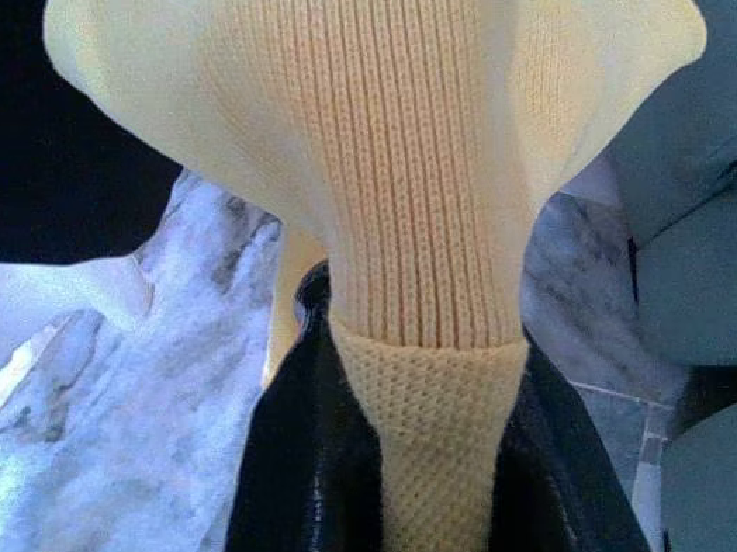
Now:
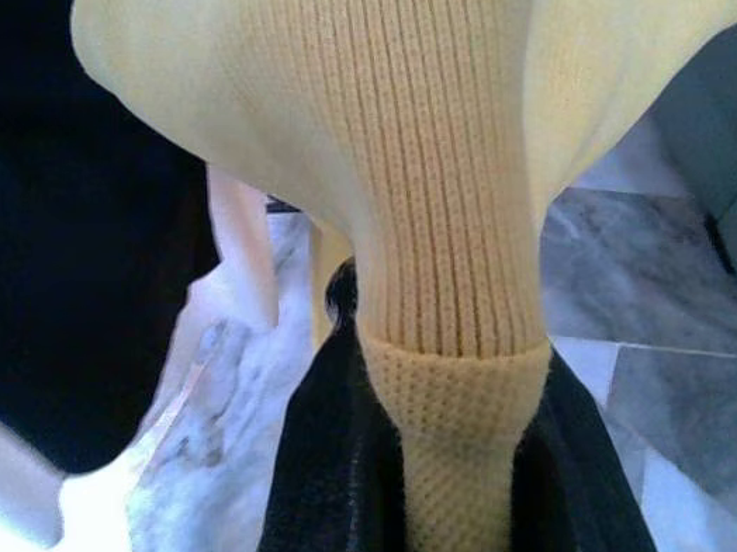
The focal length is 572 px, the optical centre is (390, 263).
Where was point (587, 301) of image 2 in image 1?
hidden
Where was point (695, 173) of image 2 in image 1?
[627, 191]
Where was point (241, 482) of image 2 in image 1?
[79, 462]
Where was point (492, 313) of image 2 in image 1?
moved
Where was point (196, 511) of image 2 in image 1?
[27, 489]
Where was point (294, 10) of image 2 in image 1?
moved
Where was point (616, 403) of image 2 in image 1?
hidden
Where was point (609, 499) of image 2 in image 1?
on the gripper
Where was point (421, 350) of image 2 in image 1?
moved
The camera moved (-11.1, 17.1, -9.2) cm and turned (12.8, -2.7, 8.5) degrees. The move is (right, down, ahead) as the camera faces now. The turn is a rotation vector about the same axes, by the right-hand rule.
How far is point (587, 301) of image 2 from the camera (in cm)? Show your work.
In image 1: hidden, so can't triangulate
Estimated depth ≈ 88.9 cm
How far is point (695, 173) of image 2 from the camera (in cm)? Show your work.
In image 1: (627, 191)
Lens distortion: small
Without the rotation = (627, 191) rotated by (-12.8, 2.7, -8.5) degrees = (653, 282)
Parallax in y = 282 − 173 = 109 px
Pixels from centre = 282 − 263 = 19 px
Depth = (focal length × move down − pixels from centre × move ahead) ÷ parallax = (572 × 17.1 − 19 × (-9.2)) ÷ 109 = (9781.2 − (-174.8)) ÷ 109 = 9956 ÷ 109 = 91.3 cm
